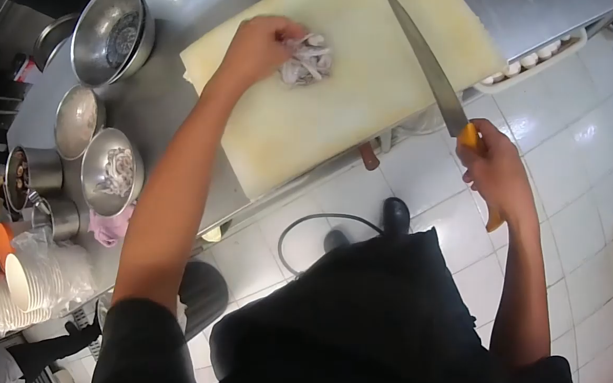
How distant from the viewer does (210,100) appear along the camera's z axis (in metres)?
0.331

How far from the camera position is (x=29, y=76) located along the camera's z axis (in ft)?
4.768

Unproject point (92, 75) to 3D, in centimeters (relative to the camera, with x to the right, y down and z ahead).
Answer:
(-45.5, -26.3, 55.4)

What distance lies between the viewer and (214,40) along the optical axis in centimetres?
49.6

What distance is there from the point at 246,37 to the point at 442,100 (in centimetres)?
26.7

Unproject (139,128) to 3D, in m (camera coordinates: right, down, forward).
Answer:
(-0.357, -0.142, 0.623)

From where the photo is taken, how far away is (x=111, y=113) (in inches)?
24.07

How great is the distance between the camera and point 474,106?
1.150 m

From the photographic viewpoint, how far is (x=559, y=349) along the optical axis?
93.5 centimetres

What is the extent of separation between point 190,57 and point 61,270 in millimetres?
519

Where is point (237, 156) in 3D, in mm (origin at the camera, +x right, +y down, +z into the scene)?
(-103, -53, 476)

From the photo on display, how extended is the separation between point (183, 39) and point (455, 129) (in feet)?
1.706

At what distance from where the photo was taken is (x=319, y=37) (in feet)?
1.466

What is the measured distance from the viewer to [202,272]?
1.440 meters

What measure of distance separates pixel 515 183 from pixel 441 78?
0.173 meters

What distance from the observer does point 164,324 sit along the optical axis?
0.252 m
